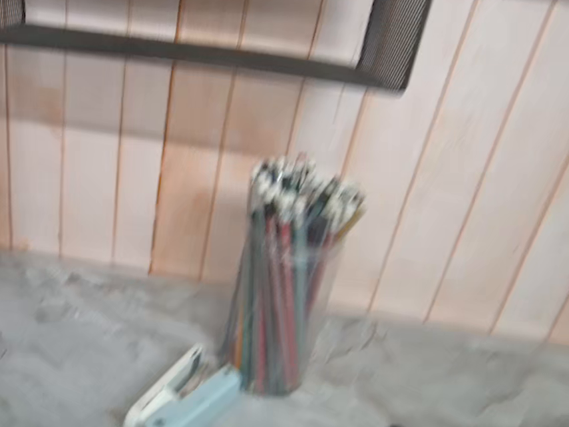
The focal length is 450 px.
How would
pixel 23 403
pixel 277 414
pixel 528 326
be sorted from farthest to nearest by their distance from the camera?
pixel 528 326 → pixel 277 414 → pixel 23 403

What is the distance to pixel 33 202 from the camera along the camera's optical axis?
0.497 m

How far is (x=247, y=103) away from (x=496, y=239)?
309 mm

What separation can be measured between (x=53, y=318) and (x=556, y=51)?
0.544 meters

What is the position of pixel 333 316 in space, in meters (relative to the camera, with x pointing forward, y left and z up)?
(0.536, -0.045, -0.106)

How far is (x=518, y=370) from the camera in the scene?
540mm

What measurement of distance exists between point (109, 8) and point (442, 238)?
1.427ft

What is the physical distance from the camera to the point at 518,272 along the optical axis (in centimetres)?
59.9

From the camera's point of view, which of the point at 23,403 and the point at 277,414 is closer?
the point at 23,403

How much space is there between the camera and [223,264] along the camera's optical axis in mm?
559

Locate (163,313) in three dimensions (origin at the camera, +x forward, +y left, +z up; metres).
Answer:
(0.463, 0.130, -0.100)

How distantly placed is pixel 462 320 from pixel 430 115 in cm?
24.2

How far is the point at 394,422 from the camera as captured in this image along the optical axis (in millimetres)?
434

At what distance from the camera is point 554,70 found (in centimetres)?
51.4

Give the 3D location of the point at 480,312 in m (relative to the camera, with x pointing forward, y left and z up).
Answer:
(0.615, -0.214, -0.106)

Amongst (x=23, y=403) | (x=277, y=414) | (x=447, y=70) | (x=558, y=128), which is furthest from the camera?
(x=558, y=128)

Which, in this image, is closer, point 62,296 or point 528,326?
point 62,296

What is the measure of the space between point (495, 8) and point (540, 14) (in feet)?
0.129

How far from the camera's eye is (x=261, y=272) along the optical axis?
14.74 inches

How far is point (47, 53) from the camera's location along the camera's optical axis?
1.424 ft

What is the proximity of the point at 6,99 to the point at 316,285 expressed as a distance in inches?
15.13

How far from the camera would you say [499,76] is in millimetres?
510
